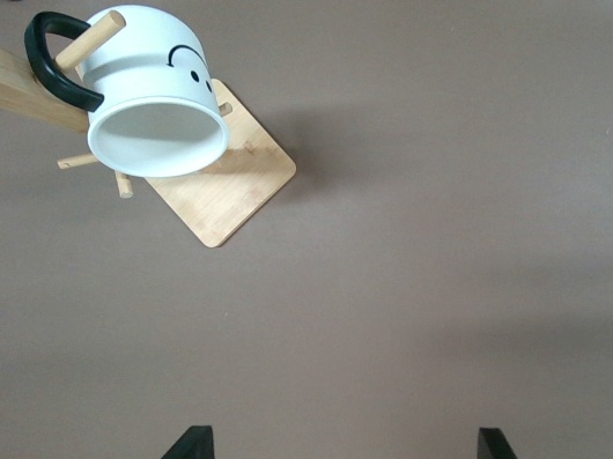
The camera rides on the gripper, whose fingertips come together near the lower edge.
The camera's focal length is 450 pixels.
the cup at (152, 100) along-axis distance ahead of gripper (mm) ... 143
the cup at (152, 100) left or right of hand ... left
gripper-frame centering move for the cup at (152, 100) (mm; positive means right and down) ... [-136, -170]
